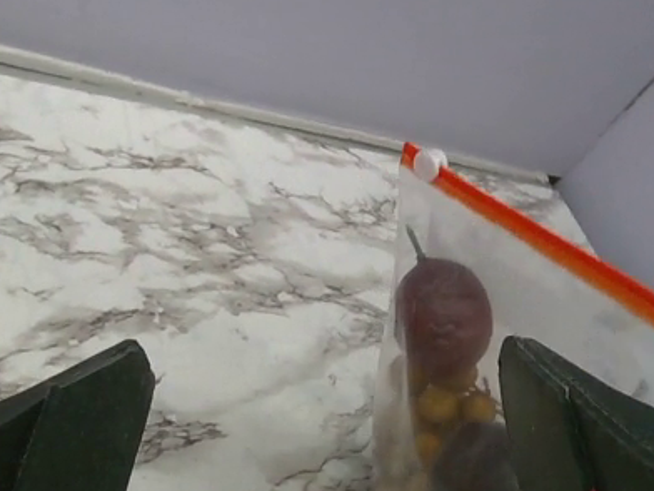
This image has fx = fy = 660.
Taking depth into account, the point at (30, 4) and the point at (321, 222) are 30.5 centimetres apart.
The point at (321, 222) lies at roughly 61.7 centimetres from the camera.
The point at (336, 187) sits 66.5 centimetres from the camera.
